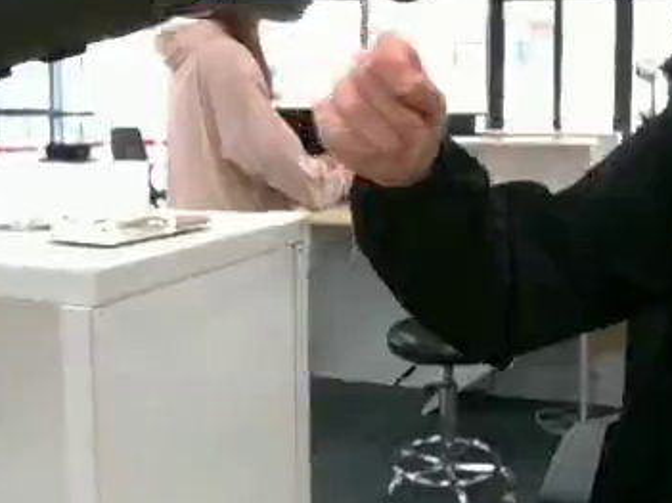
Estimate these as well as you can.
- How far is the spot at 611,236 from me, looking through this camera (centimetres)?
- Depth: 62.0cm.
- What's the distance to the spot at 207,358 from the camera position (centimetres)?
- Looks like 44.1cm.
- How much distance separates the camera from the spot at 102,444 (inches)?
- Maybe 15.0in.
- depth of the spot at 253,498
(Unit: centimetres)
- Its depth is about 49.7cm.
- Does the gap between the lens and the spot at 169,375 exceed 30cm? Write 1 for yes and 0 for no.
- 1
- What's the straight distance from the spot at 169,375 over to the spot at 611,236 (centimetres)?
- About 36.6cm apart.
